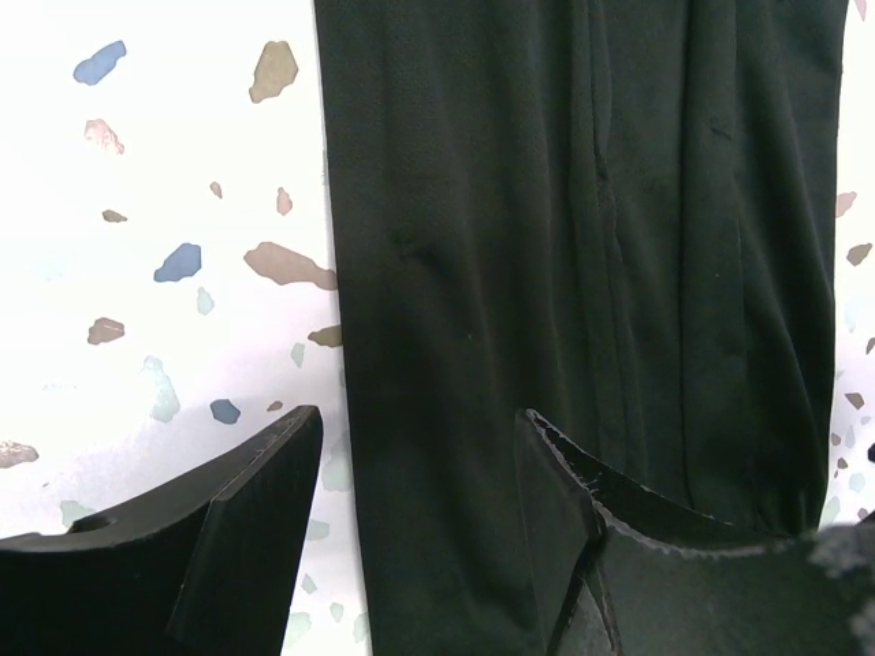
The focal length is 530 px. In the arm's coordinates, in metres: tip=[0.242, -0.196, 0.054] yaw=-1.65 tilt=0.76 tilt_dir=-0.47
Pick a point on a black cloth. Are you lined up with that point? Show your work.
Black cloth: at (584, 187)
Going straight down, the gripper lands at: (380, 383)
Error right in the image ≈ 0.078 m
Error up in the image ≈ 0.070 m
Image right, in the arm's axes = (cos(yaw), sin(yaw)) = (cos(-1.65), sin(-1.65)) = (-0.079, -0.997)
Image up, in the arm's axes = (-sin(yaw), cos(yaw)) = (0.997, -0.079)
Move = error right × image right + error up × image up = 0.078 × (-0.079, -0.997) + 0.070 × (0.997, -0.079) = (0.064, -0.083) m
New position = tip + move = (0.242, -0.196) + (0.064, -0.083) = (0.306, -0.279) m
Length of the move = √(0.064² + (-0.083)²) = 0.105 m
Lined up (within 0.02 m)? 0.105 ≥ 0.02, so no
